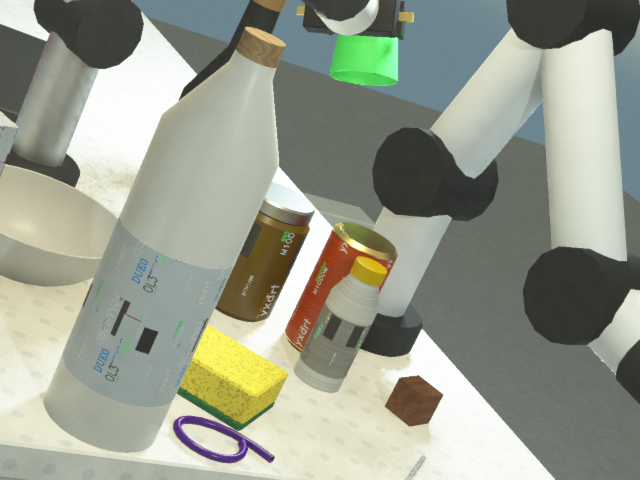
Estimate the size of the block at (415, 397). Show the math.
Physical size ≈ 4.4 cm
Opposite edges: (403, 421), (424, 380)
Apparent size = √((424 − 403)² + (421 − 380)²) = 46 px
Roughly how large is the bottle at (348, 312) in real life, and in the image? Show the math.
Physical size ≈ 12.5 cm
Opposite edges: (311, 386), (374, 261)
Apparent size = √((374 − 311)² + (386 − 261)²) = 140 px
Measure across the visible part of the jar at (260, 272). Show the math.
Physical size ≈ 13.2 cm
Opposite edges: (239, 319), (297, 192)
Apparent size = √((297 − 239)² + (319 − 192)²) = 140 px
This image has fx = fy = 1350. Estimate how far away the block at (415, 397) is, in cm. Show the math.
Depth = focal length × physical size / apparent size = 1350 × 4.4 / 46 = 129.1 cm
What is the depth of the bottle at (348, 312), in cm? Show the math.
Depth = focal length × physical size / apparent size = 1350 × 12.5 / 140 = 120.5 cm
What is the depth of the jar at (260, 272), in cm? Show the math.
Depth = focal length × physical size / apparent size = 1350 × 13.2 / 140 = 127.3 cm
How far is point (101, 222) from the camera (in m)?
1.23
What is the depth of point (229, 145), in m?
0.89
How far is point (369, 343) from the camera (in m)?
1.33
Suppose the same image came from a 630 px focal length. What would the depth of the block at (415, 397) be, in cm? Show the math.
Depth = focal length × physical size / apparent size = 630 × 4.4 / 46 = 60.3 cm
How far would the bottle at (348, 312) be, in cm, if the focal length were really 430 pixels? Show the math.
Depth = focal length × physical size / apparent size = 430 × 12.5 / 140 = 38.4 cm
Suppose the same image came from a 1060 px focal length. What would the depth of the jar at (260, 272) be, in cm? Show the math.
Depth = focal length × physical size / apparent size = 1060 × 13.2 / 140 = 99.9 cm
